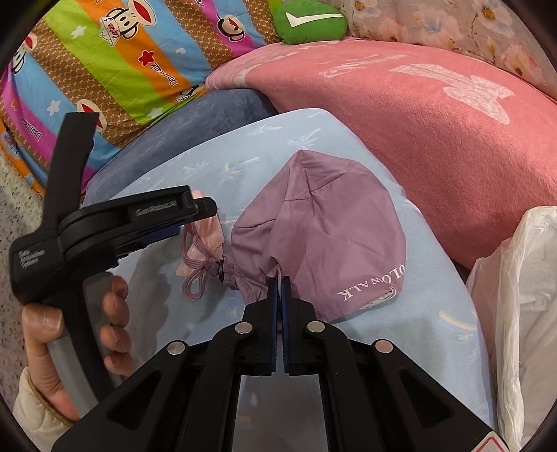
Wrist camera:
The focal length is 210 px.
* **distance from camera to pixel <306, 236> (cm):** 13.7
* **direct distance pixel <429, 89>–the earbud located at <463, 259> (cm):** can't see any earbud
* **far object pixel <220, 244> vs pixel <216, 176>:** pixel <216, 176>
